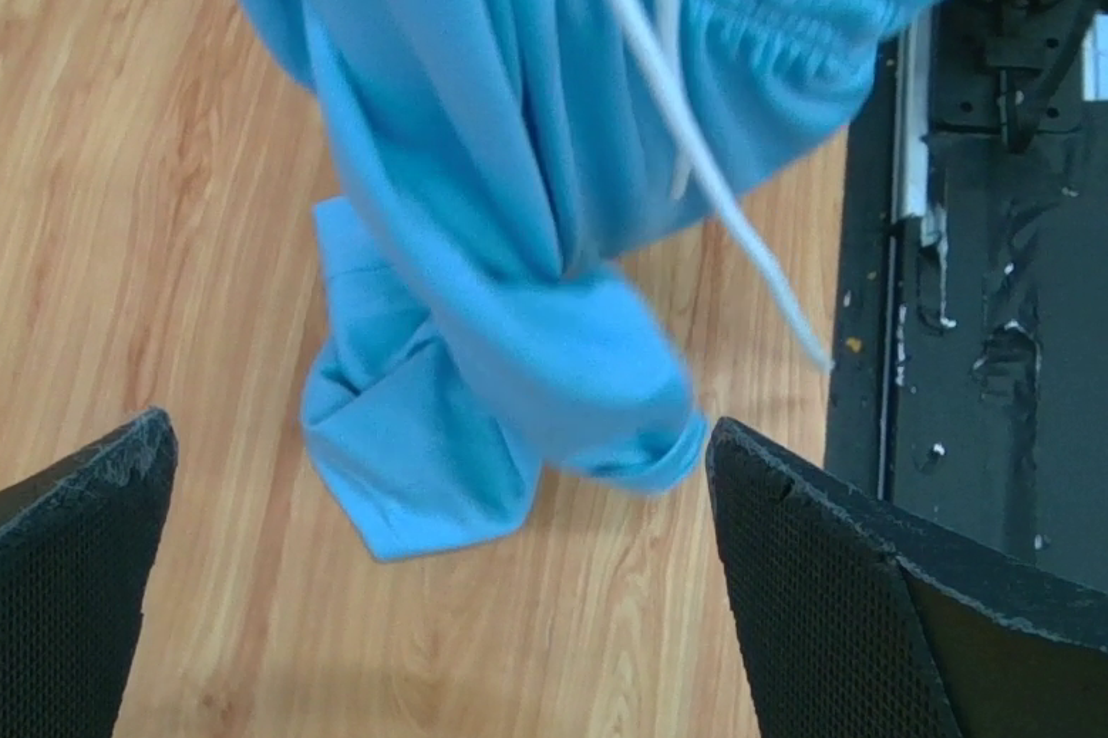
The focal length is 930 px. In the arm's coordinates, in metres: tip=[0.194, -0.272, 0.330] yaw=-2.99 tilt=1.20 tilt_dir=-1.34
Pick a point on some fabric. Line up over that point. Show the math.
Fabric: pixel (491, 320)
Going straight down, the gripper lands at: (574, 571)
Gap right in the image ~ -0.012 m
Gap up in the image ~ 0.069 m
Image right, in the arm's axes = (cos(yaw), sin(yaw)) = (cos(-2.99), sin(-2.99)) = (-0.989, -0.151)
Image up, in the arm's axes = (-sin(yaw), cos(yaw)) = (0.151, -0.989)
Move = gap right * image right + gap up * image up = -0.012 * (-0.989, -0.151) + 0.069 * (0.151, -0.989) = (0.022, -0.066) m
Target = tip + move = (0.194, -0.272) + (0.022, -0.066) = (0.216, -0.338) m
Length of the move = sqrt(0.022**2 + (-0.066)**2) = 0.070 m
Lined up to begin with (within 0.02 m)? 0.070 >= 0.02, so no
